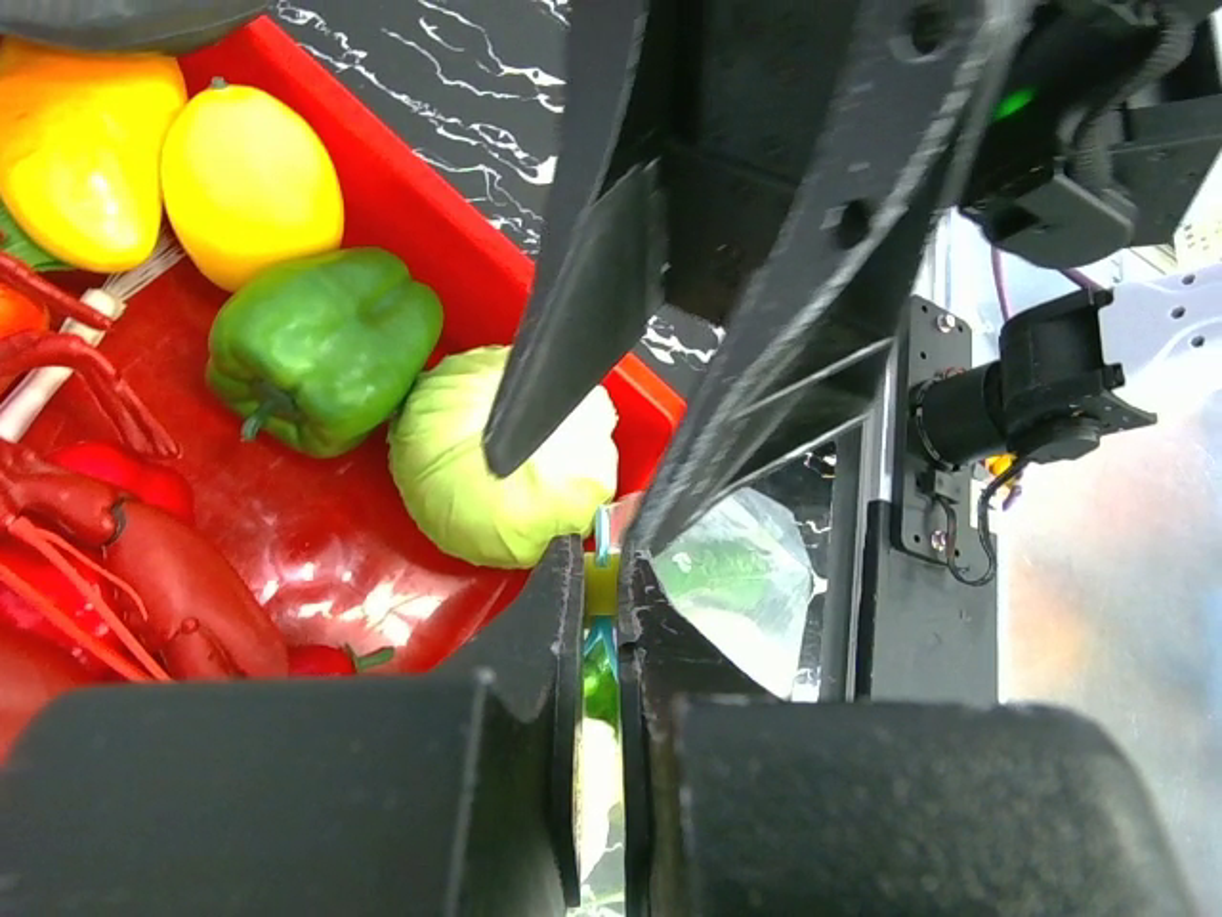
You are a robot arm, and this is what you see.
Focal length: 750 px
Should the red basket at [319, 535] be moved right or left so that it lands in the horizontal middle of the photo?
Right.
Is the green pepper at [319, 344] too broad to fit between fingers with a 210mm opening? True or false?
False.
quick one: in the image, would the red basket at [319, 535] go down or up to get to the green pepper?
Up.
